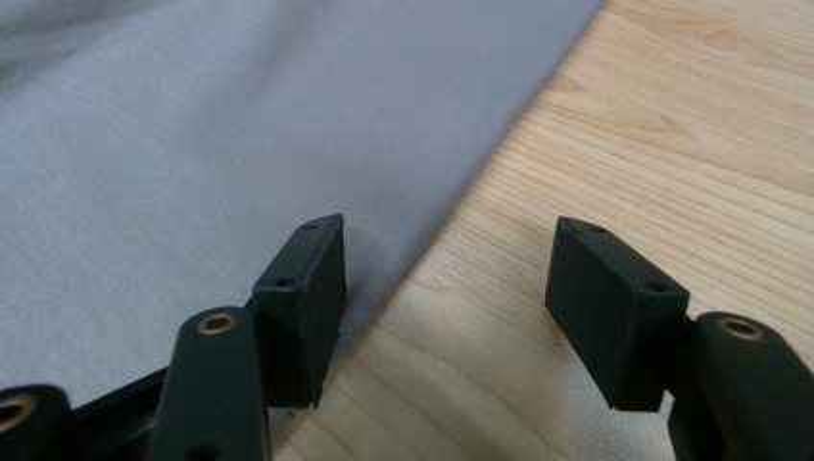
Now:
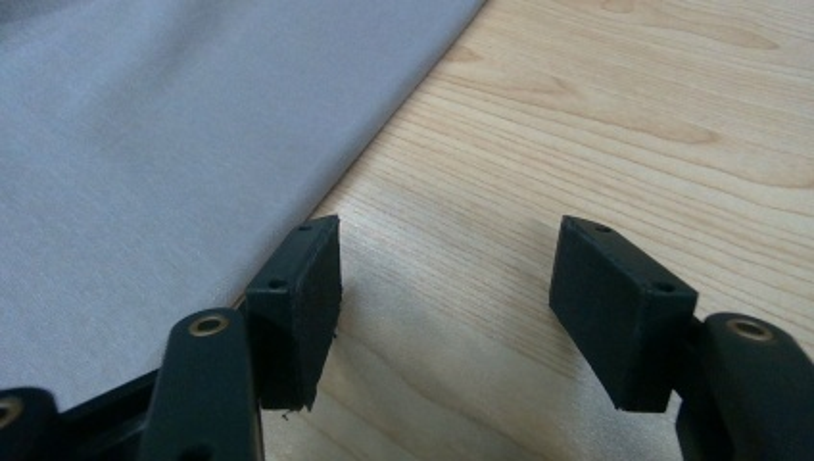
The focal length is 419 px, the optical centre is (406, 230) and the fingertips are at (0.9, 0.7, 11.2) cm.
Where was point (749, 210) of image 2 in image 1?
out of view
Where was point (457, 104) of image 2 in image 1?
[565, 137]
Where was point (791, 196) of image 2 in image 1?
out of view
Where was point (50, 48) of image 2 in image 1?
[143, 49]
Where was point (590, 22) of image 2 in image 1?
[694, 57]
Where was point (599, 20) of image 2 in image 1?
[704, 56]
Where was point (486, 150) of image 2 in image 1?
[599, 188]
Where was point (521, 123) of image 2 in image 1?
[633, 162]
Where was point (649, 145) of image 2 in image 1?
[770, 194]
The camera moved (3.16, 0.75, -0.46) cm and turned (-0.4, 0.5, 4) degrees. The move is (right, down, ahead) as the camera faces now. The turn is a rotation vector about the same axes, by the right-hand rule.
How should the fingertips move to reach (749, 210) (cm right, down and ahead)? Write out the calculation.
Same point in image 1: out of view, so can't triangulate
Depth ≈ 12.0 cm
Right of the camera ≈ 10.0 cm
Down from the camera ≈ -0.6 cm
From the fingertips = (right, down, depth) - fingertips = (10.0, -0.6, 12.0) - (0.9, 0.7, 11.2) = (9.1, -1.3, 0.8) cm
Between the fingers? no
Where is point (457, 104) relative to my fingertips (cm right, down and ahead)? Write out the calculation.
Same point in image 1: (565, 137)
Lens distortion: small
Without the rotation = (565, 137) rotated by (0.4, -0.5, -4) degrees = (554, 124)
Parallax in x = 554 - 457 = 97 px
Pixels from centre = 554 - 406 = 148 px
Depth = (focal length × move right - pixels from centre × move ahead) / parallax = (419 × 3.16 - 148 × (-0.46)) / 97 = (1324.04 - (-68.08)) / 97 = 1392.12 / 97 = 14.4 cm
Right of the camera = (x - centre x) × depth / focal length = (457 - 406) × 14.4 / 419 = 1.8 cm
Down from the camera = (y - centre y) × depth / focal length = (104 - 230) × 14.4 / 419 = -4.3 cm
From the fingertips = (right, down, depth) - fingertips = (1.8, -4.3, 14.4) - (0.9, 0.7, 11.2) = (0.9, -5.0, 3.2) cm
Between the fingers? no
